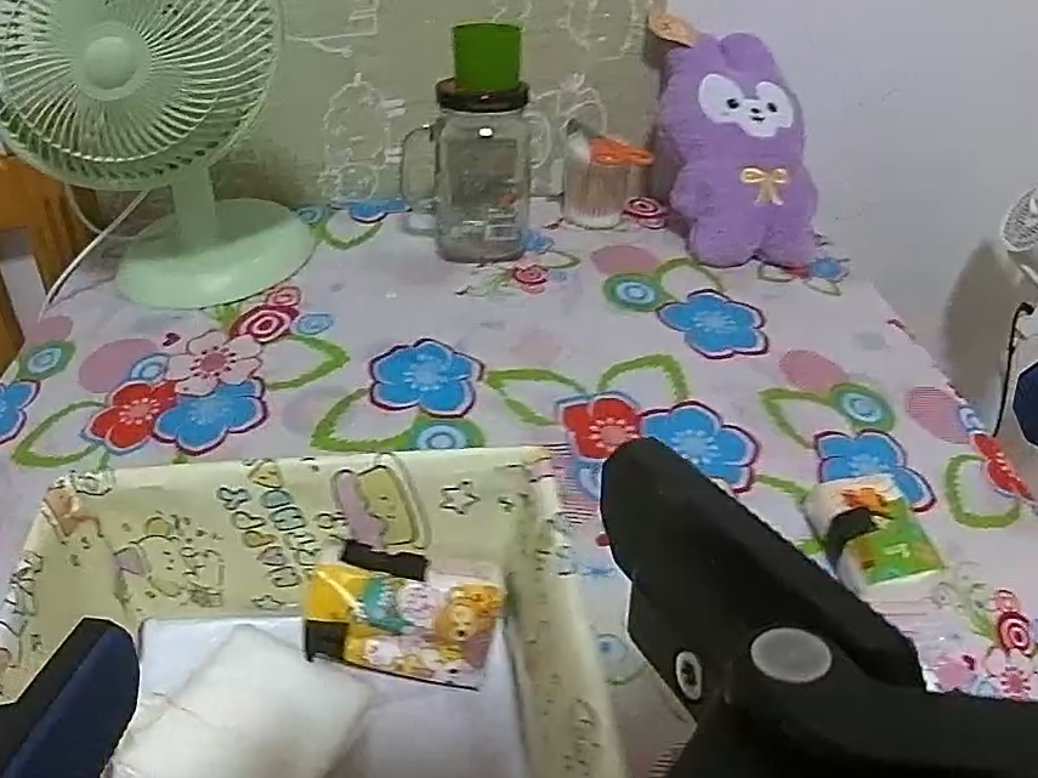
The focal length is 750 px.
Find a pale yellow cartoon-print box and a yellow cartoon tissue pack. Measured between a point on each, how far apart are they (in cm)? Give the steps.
Pale yellow cartoon-print box: pixel (128, 547), depth: about 28.5 cm
Yellow cartoon tissue pack: pixel (390, 613), depth: about 26.9 cm
Difference across the image: about 11.2 cm
Depth difference = 28.5 - 26.9 = 1.6 cm
Straight-line distance = sqrt(difference across the image^2 + depth difference^2) = sqrt(11.2^2 + 1.6^2) = 11.3 cm
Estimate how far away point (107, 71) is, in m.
0.386
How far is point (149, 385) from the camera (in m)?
0.474
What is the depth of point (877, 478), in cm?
35.8
